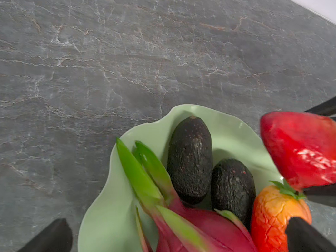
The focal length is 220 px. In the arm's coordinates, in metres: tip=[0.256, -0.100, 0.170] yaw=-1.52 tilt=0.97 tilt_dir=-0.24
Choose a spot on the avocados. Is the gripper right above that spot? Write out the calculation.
Avocados: pixel (190, 158)
Spot straight below the gripper: (121, 227)
Gap right in the picture: about 0.058 m
Gap up in the picture: about 0.055 m
Picture right, in the arm's axes = (cos(yaw), sin(yaw)) = (cos(-1.52), sin(-1.52)) = (0.051, -0.999)
Picture up, in the arm's axes = (-sin(yaw), cos(yaw)) = (0.999, 0.051)
Move = gap right * picture right + gap up * picture up = 0.058 * (0.051, -0.999) + 0.055 * (0.999, 0.051) = (0.058, -0.055) m
Target = tip + move = (0.256, -0.100) + (0.058, -0.055) = (0.314, -0.155) m
Length of the move = sqrt(0.058^2 + (-0.055)^2) = 0.080 m
Lined up (within 0.02 m)? 0.080 >= 0.02, so no
